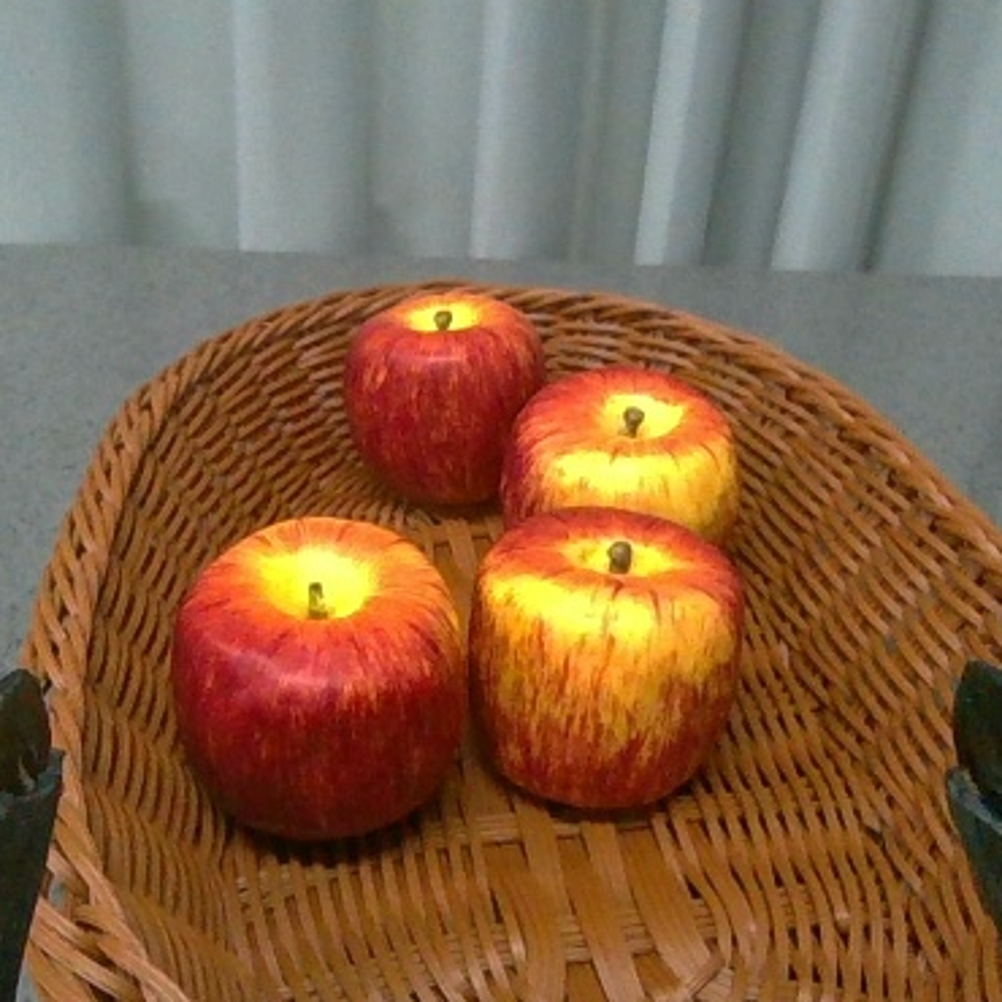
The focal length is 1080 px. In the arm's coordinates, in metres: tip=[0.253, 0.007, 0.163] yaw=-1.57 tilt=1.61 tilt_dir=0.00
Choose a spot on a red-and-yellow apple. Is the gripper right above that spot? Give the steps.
Red-and-yellow apple: pixel (442, 372)
Going straight down, the gripper lands: below the image
Error right in the image ≈ 0.013 m
Error up in the image ≈ 0.236 m
Image right, in the arm's axes = (cos(yaw), sin(yaw)) = (cos(-1.57), sin(-1.57)) = (0.001, -1.000)
Image up, in the arm's axes = (-sin(yaw), cos(yaw)) = (1.000, 0.001)
Move = error right * image right + error up * image up = 0.013 * (0.001, -1.000) + 0.236 * (1.000, 0.001) = (0.236, -0.013) m
Goal = tip + move = (0.253, 0.007) + (0.236, -0.013) = (0.489, -0.006) m
Distance to move = sqrt(0.236^2 + (-0.013)^2) = 0.236 m
Lined up (within 0.02 m)? 0.236 >= 0.02, so no
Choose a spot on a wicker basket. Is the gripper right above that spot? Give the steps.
Wicker basket: pixel (783, 927)
Going straight down, the gripper lands: below the image
Error right in the image ≈ 0.083 m
Error up in the image ≈ 0.082 m
Image right, in the arm's axes = (cos(yaw), sin(yaw)) = (cos(-1.57), sin(-1.57)) = (0.001, -1.000)
Image up, in the arm's axes = (-sin(yaw), cos(yaw)) = (1.000, 0.001)
Move = error right * image right + error up * image up = 0.083 * (0.001, -1.000) + 0.082 * (1.000, 0.001) = (0.082, -0.083) m
Goal = tip + move = (0.253, 0.007) + (0.082, -0.083) = (0.335, -0.076) m
Distance to move = sqrt(0.082^2 + (-0.083)^2) = 0.117 m
Lined up (within 0.02 m)? 0.117 >= 0.02, so no
